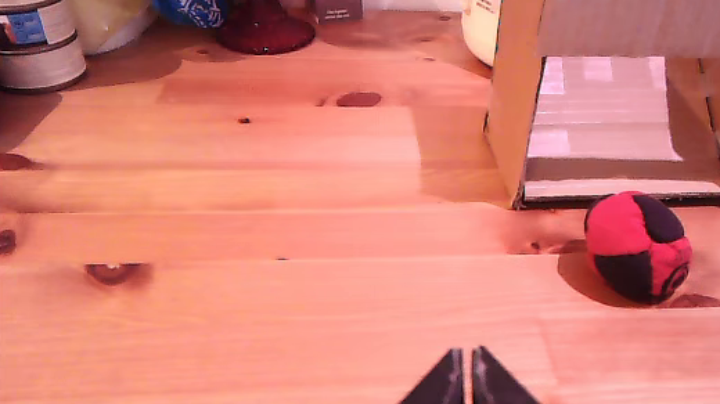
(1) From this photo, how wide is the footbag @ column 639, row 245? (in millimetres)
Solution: Close to 61 millimetres.
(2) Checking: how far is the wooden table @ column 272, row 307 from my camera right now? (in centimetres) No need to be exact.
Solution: The camera is 32 centimetres from the wooden table @ column 272, row 307.
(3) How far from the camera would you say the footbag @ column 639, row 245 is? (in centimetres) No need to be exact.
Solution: Roughly 32 centimetres.
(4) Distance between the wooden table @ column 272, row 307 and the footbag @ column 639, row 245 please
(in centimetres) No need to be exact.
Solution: My estimate is 19 centimetres.
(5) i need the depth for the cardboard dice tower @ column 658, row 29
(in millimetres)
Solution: I'd estimate 330 millimetres.
